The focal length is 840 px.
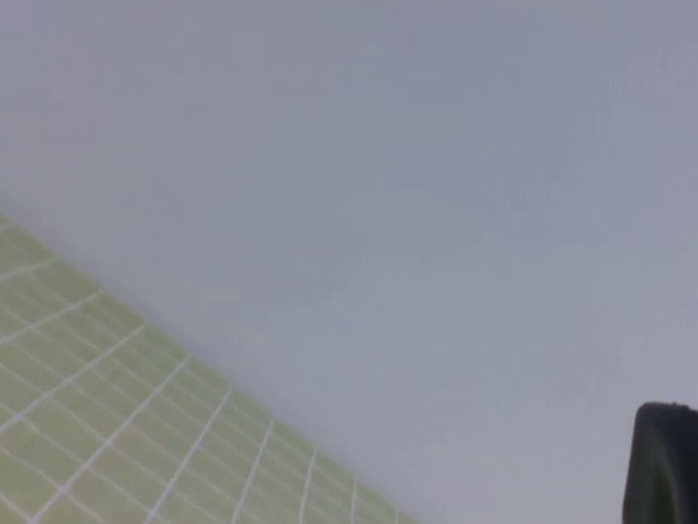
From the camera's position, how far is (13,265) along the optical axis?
2.282 ft

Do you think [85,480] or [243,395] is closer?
[85,480]

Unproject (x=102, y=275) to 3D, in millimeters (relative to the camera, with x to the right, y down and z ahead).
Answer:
(-219, 12, 769)

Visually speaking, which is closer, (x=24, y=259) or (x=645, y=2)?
(x=645, y=2)

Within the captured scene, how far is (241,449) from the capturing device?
2.205ft

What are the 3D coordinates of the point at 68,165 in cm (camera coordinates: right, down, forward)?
(-23.6, -8.2, 73.7)

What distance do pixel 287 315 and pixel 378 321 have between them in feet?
0.267

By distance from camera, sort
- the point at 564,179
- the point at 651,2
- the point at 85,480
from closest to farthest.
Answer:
1. the point at 85,480
2. the point at 651,2
3. the point at 564,179

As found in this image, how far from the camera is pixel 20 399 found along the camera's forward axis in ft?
1.723

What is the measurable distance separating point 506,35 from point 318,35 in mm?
148

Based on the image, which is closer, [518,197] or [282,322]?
[518,197]

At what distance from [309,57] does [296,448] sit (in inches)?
13.31

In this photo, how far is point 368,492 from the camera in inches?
30.78

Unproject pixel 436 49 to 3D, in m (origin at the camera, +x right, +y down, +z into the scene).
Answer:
(0.069, -0.168, 0.673)

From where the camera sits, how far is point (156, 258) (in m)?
0.756

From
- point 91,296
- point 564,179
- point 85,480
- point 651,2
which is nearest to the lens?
point 85,480

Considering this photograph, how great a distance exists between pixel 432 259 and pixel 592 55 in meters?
0.209

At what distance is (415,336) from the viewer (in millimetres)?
749

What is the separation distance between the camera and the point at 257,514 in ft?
1.938

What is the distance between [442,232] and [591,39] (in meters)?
0.192

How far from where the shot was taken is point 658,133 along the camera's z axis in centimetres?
67.2

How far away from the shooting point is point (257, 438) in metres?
0.714

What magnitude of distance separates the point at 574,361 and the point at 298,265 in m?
0.257
